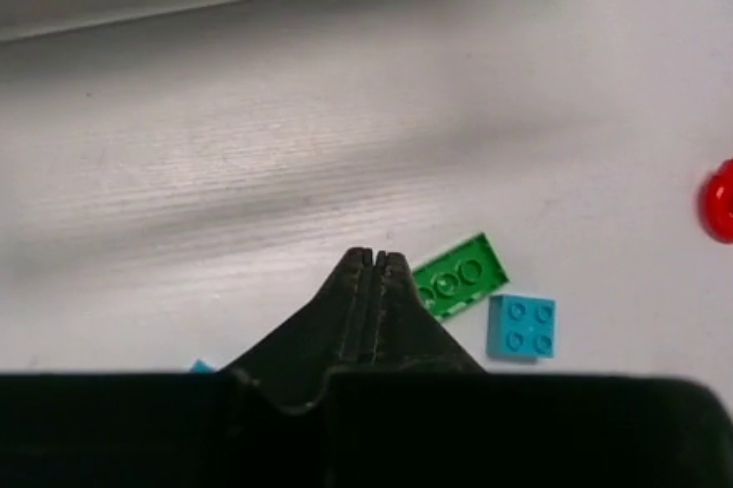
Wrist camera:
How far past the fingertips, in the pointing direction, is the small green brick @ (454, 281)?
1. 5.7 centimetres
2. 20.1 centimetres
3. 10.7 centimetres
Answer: 3
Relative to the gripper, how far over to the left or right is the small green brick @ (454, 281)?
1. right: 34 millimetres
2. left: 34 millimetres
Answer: 1
